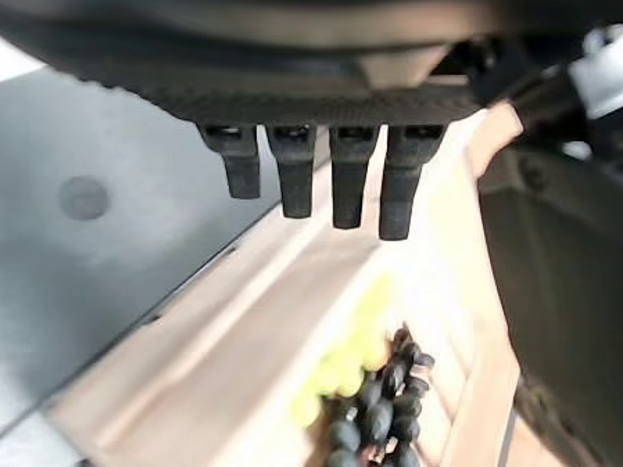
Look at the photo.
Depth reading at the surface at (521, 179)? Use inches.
approximately 3.1 in
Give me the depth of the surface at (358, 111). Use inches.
approximately 3.0 in
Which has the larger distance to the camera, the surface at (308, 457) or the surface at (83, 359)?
the surface at (308, 457)
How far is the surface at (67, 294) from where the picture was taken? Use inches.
approximately 8.6 in
